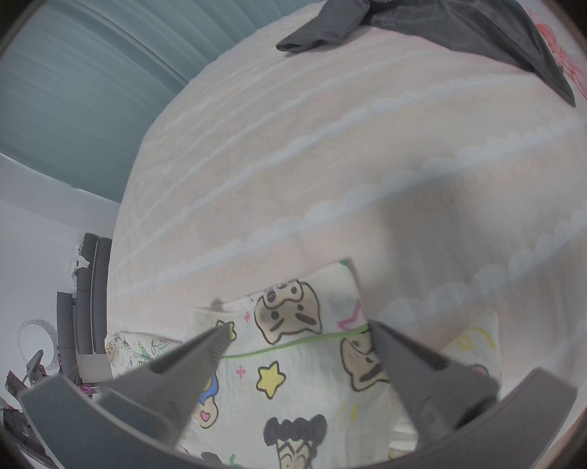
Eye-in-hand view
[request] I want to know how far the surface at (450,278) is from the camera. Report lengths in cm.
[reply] 7.6 cm
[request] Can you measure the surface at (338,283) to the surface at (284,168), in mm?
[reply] 109 mm
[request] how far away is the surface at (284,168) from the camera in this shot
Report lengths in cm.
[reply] 15.2 cm
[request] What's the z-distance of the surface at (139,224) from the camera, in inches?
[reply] 12.5 in
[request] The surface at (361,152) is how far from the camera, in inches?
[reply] 4.8 in
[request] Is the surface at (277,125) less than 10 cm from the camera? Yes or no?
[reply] no
